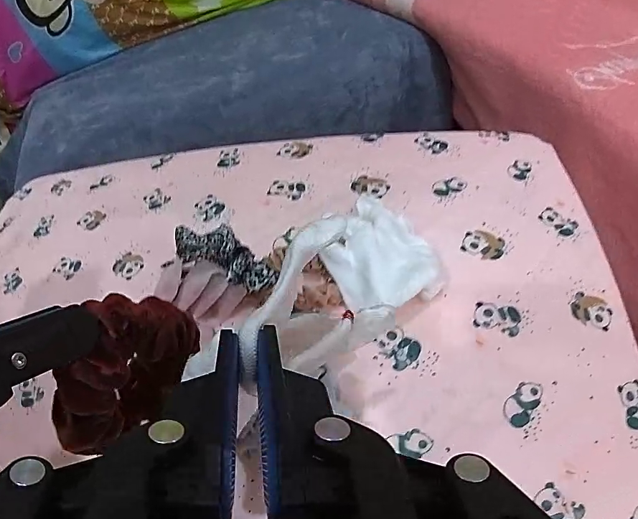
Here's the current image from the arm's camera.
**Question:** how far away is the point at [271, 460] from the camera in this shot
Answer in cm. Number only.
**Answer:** 7.6

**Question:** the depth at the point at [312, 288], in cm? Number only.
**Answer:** 30.8

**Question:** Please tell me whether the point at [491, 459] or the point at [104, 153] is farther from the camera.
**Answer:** point at [104, 153]

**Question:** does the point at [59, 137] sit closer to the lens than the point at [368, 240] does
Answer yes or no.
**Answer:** no

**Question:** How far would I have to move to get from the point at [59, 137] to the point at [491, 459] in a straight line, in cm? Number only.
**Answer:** 67.1

